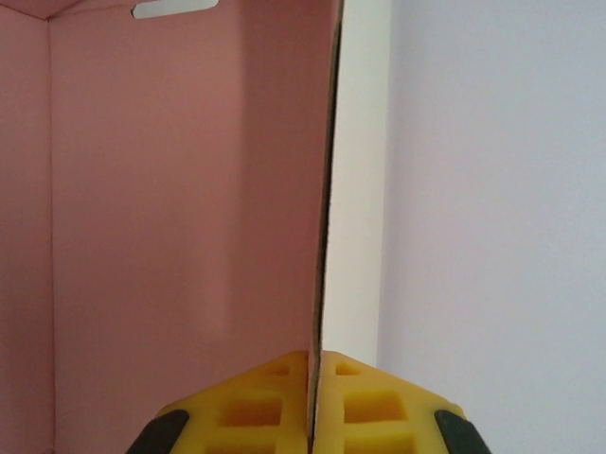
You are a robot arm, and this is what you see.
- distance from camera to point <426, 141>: 47.4 cm
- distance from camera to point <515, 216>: 43.7 cm
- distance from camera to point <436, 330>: 50.8 cm
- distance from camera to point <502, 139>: 43.0 cm
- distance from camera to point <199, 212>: 11.9 cm
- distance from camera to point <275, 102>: 11.0 cm
